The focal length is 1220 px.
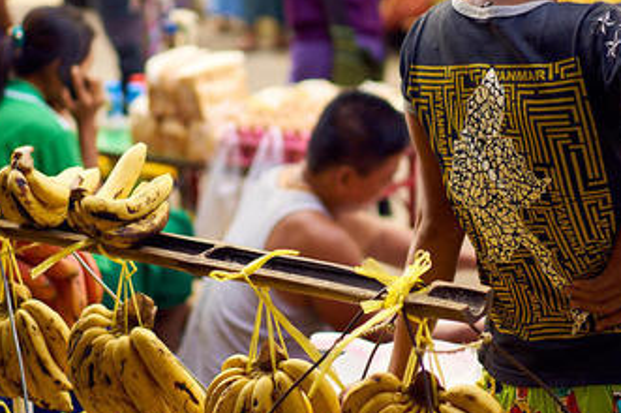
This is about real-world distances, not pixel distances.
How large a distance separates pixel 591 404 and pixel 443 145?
46 centimetres

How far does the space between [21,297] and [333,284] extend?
2.32 ft

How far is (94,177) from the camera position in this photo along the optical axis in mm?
2070

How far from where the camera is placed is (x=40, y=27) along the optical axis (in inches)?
149

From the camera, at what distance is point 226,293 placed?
3.14m

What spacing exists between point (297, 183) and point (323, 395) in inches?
61.4

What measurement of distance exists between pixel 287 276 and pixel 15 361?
589mm

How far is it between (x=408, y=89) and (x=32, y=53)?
2.10 m

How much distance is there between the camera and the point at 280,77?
9.47m

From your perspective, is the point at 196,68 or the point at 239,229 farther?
the point at 196,68

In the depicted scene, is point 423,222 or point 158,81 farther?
point 158,81

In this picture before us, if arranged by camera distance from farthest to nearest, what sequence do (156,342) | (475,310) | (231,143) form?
(231,143), (156,342), (475,310)

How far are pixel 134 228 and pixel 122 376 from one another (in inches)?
9.1

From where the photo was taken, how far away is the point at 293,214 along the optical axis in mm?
3164

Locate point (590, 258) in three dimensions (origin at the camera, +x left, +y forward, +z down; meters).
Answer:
(-0.42, 1.84, 0.08)

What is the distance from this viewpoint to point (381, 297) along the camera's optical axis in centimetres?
166

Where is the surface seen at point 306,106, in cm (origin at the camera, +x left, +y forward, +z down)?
(2, 499, -41)

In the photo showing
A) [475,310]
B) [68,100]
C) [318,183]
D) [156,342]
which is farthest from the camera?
[68,100]

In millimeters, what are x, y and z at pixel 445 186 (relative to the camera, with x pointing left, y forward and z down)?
(-226, 2033, -33)

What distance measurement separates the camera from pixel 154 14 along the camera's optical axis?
23.3 ft

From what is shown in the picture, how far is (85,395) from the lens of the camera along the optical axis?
6.41 ft

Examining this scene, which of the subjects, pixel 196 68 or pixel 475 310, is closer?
pixel 475 310

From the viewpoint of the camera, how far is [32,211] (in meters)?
1.96
